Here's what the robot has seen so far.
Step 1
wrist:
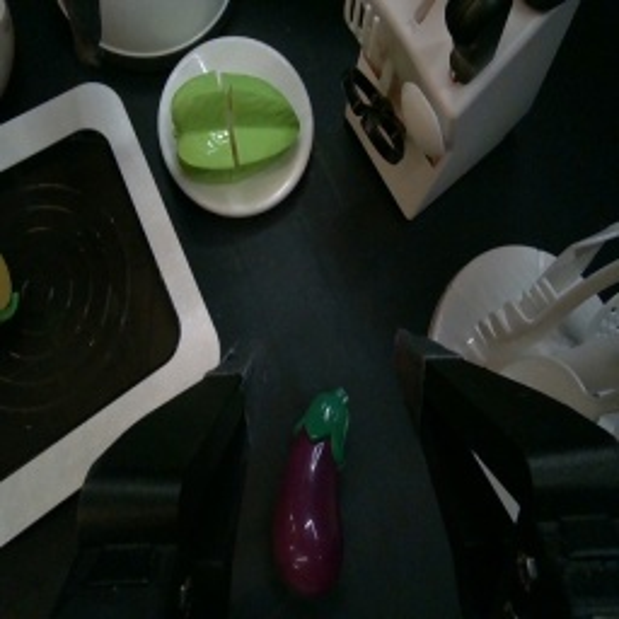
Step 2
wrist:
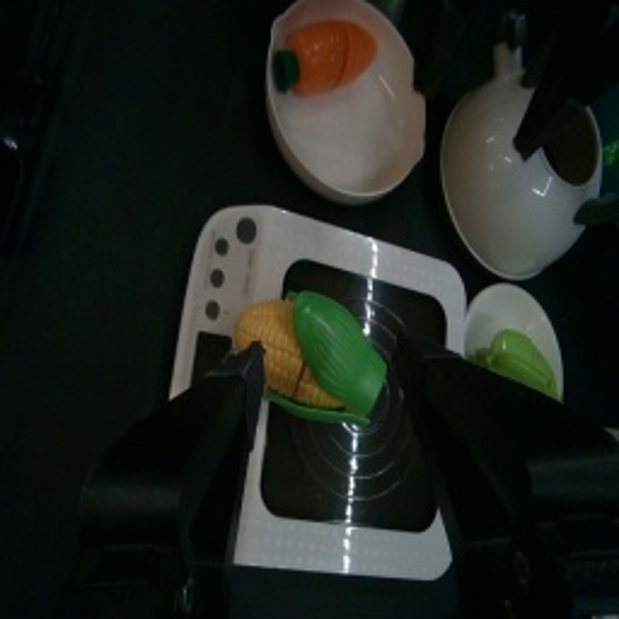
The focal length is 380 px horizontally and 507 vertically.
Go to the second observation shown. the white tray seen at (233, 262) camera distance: 9.0 inches
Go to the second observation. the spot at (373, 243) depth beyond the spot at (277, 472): 1.3 inches
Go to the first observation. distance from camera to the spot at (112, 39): 9.6 inches
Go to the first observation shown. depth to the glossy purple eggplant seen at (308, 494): 7.0 inches
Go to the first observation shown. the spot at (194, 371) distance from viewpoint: 7.4 inches
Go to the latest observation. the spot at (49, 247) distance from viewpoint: 8.8 inches
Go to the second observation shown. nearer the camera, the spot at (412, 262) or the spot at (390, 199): the spot at (412, 262)
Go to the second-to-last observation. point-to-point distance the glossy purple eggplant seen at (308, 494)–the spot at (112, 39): 9.5 inches
